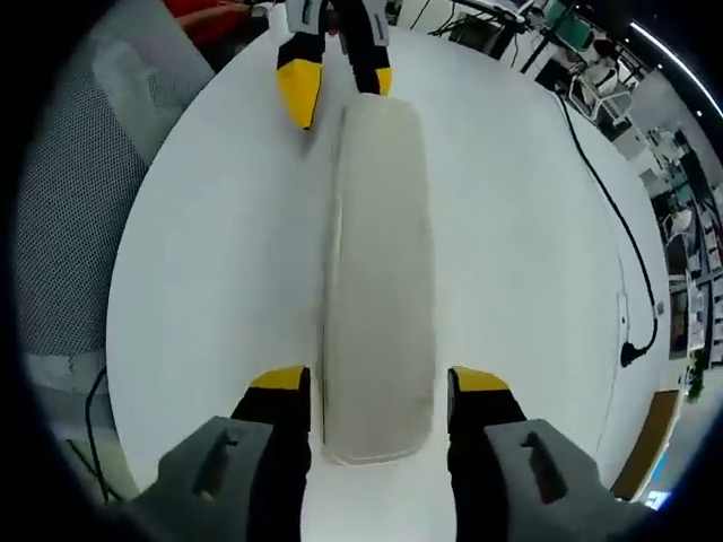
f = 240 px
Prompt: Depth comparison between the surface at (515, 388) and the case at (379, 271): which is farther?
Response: surface at (515, 388)

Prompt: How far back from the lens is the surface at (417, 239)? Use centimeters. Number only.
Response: 13.2

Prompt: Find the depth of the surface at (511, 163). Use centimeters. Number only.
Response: 20.3

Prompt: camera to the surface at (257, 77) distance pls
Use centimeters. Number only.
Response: 18.8

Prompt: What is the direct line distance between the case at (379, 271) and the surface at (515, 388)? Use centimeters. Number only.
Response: 14.6

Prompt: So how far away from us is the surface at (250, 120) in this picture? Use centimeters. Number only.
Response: 16.9

